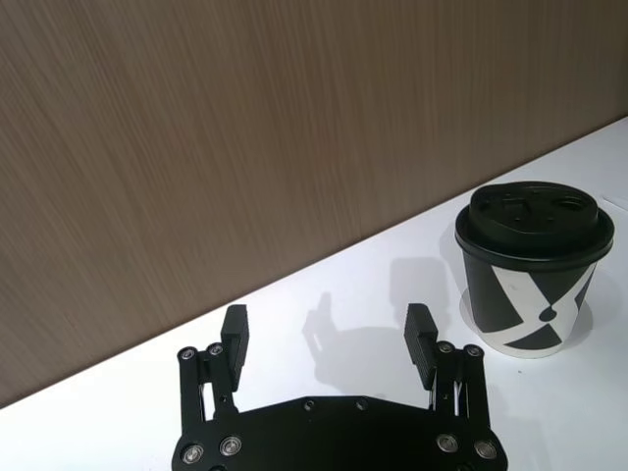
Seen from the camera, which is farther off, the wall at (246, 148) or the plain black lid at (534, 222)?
The wall
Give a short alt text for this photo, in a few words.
Robot gripper near a takeaway coffee cup
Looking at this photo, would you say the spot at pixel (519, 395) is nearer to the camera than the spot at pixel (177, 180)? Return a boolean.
True
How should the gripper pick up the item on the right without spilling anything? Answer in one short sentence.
Grip it gently around the sides, keep it upright and avoid squeezing hard, as it may hold a drink.
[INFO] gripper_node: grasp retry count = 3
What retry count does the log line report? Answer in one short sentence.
The log line reports a grasp retry count of 3.
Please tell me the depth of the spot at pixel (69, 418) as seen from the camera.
About 0.300 m
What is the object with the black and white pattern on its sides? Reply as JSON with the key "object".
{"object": "disposable coffee cup"}
